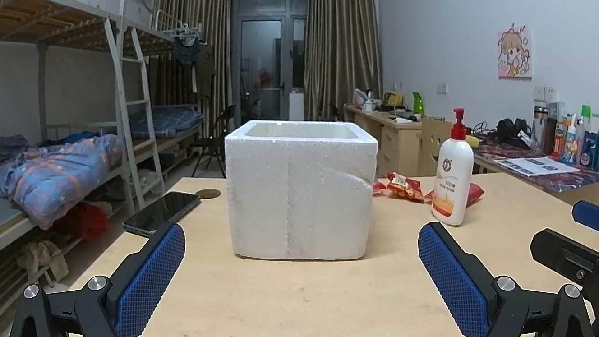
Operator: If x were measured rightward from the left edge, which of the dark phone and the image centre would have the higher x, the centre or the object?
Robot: the centre
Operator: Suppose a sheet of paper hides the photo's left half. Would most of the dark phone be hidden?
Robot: yes
